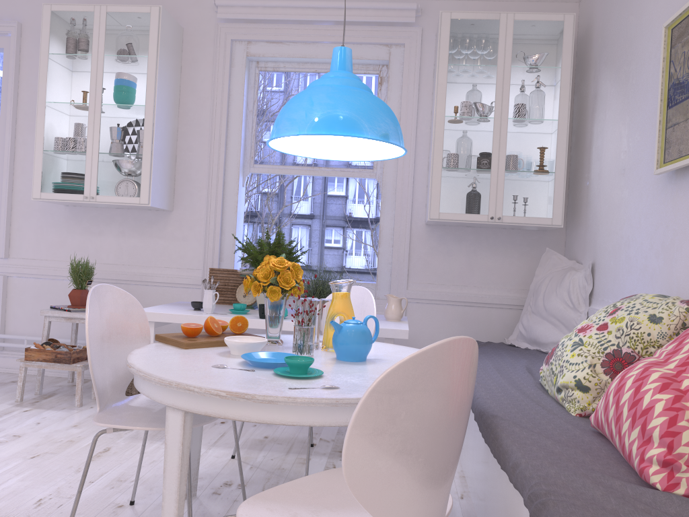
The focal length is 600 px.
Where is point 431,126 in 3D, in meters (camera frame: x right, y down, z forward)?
(0.58, -0.88, 3.97)

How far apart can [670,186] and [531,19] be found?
1.67m

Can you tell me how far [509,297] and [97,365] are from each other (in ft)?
9.31

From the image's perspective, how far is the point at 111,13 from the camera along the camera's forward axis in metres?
3.91

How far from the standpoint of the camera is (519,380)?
2.61 meters

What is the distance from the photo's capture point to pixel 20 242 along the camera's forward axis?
4.39m

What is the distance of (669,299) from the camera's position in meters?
2.05

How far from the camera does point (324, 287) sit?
355cm

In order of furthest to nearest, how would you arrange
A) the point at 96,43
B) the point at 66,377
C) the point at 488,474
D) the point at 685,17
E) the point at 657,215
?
1. the point at 66,377
2. the point at 96,43
3. the point at 657,215
4. the point at 685,17
5. the point at 488,474

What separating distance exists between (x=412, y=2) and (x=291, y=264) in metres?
2.57

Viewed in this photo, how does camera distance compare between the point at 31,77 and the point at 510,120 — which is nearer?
the point at 510,120

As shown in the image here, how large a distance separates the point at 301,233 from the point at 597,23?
182 inches

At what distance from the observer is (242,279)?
391cm

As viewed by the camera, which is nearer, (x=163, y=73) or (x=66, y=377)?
(x=163, y=73)

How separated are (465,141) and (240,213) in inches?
66.7

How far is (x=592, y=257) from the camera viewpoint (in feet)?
11.3

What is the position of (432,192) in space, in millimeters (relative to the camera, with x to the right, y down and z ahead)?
(550, -408, 3712)

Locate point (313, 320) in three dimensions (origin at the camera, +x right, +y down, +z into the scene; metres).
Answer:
(-0.12, 0.23, 2.21)

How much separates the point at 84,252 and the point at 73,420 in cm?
148

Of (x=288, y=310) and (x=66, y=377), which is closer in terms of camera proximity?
(x=288, y=310)

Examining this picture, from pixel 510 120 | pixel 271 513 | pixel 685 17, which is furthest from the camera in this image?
pixel 510 120

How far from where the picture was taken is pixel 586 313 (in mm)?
3387

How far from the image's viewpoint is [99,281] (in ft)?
14.2
